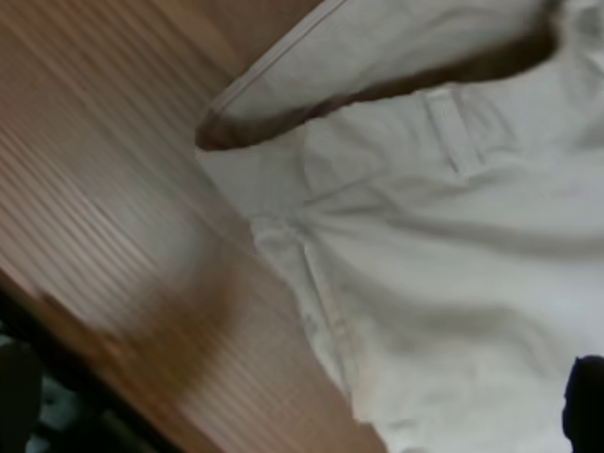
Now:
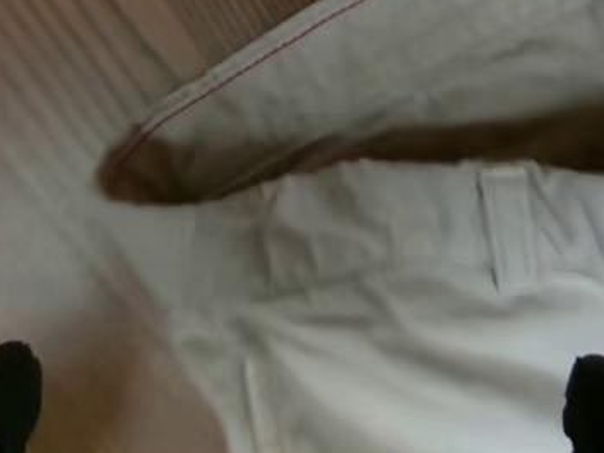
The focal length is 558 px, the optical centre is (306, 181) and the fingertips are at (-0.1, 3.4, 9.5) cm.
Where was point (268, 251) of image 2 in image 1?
[306, 172]
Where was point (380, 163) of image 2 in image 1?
[365, 102]
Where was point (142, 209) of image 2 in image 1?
[226, 152]
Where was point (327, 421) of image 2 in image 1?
[363, 282]
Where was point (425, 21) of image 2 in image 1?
[380, 11]
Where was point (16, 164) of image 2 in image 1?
[136, 152]
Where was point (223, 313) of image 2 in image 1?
[284, 216]
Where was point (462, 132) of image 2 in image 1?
[419, 78]
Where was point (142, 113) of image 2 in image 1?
[212, 103]
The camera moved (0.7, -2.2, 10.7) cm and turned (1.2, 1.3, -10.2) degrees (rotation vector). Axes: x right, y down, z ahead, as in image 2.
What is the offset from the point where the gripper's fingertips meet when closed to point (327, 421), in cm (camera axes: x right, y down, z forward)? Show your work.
Same point in image 1: (363, 282)
Lens distortion: small
Without the rotation = (363, 282) rotated by (-1.2, -1.3, 10.2) degrees = (331, 301)
Parallax in y = 301 - 421 = -120 px
Pixels from centre = 301 - 181 = 120 px
Depth = (focal length * move down - pixels from centre * move ahead) / parallax = (558 * (-2.2) - 120 * 10.7) / (-120) = (-1227.6 - 1284) / (-120) = -2511.6 / (-120) = 20.9 cm
Right of the camera = (x - centre x) * depth / focal length = (327 - 306) * 20.9 / 558 = 0.8 cm
Down from the camera = (y - centre y) * depth / focal length = (421 - 181) * 20.9 / 558 = 9.0 cm
Offset = (right, down, depth) - fingertips = (0.8, 9.0, 20.9) - (-0.1, 3.4, 9.5) = (0.9, 5.6, 11.4) cm
Would the fingertips close on that exact spot? no
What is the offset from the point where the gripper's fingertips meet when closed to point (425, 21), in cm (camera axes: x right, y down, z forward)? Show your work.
Same point in image 1: (380, 11)
Lens distortion: small
Without the rotation = (380, 11) rotated by (-1.2, -1.3, 10.2) degrees = (394, 39)
Parallax in x = 394 - 425 = -31 px
Pixels from centre = 394 - 306 = 88 px
Depth = (focal length * move right - pixels from centre * move ahead) / parallax = (558 * 0.7 - 88 * 10.7) / (-31) = (390.6 - 941.6) / (-31) = -551 / (-31) = 17.8 cm
Right of the camera = (x - centre x) * depth / focal length = (425 - 306) * 17.8 / 558 = 3.8 cm
Down from the camera = (y - centre y) * depth / focal length = (21 - 181) * 17.8 / 558 = -5.1 cm
Offset = (right, down, depth) - fingertips = (3.8, -5.1, 17.8) - (-0.1, 3.4, 9.5) = (3.9, -8.5, 8.3) cm
Would the fingertips close on that exact spot? no
